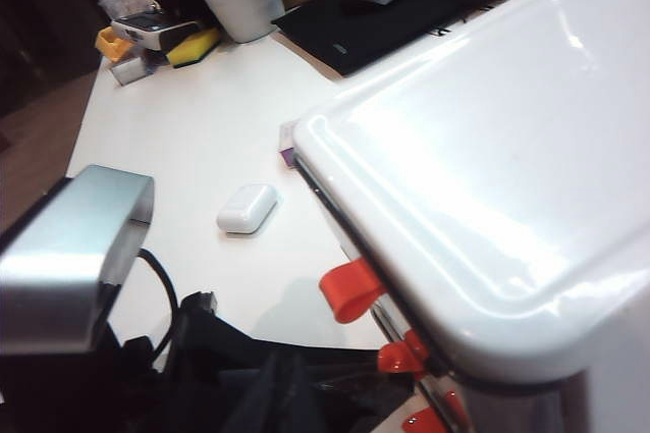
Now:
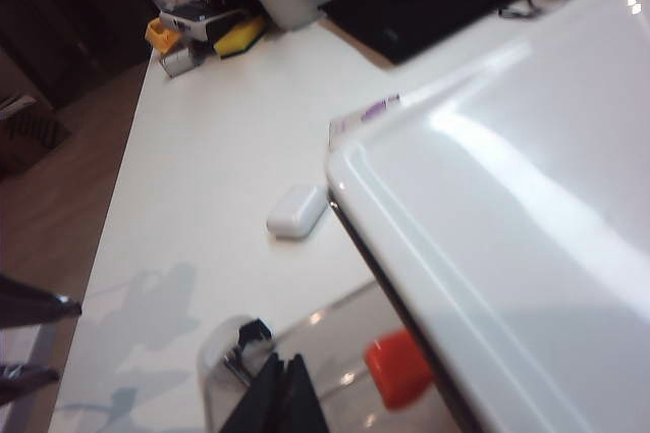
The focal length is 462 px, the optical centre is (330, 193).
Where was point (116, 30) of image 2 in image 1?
[63, 39]
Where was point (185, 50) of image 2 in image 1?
[137, 59]
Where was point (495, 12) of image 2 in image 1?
[434, 32]
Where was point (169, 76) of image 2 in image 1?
[120, 84]
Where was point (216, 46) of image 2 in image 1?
[169, 56]
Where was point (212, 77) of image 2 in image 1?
[164, 86]
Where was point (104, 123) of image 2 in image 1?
[47, 134]
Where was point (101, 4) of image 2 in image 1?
[48, 12]
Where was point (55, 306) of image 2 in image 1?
moved
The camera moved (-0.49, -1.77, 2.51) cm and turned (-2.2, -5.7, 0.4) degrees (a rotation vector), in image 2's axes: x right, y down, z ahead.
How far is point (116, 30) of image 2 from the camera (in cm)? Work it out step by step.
Same point in image 1: (63, 39)
Lens distortion: small
Corrected for the turn = (63, 39) rotated by (2.2, 5.7, -0.4) degrees = (117, 29)
Shift in x = 117 − 116 = 1 px, too small to triangulate
Estimated depth ≈ 449.8 cm
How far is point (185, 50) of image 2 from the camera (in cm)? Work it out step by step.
Same point in image 1: (137, 59)
Lens distortion: small
Corrected for the turn = (137, 59) rotated by (2.2, 5.7, -0.4) degrees = (186, 46)
Shift in y = 46 − 50 = -4 px, too small to triangulate
Estimated depth ≈ 99.8 cm
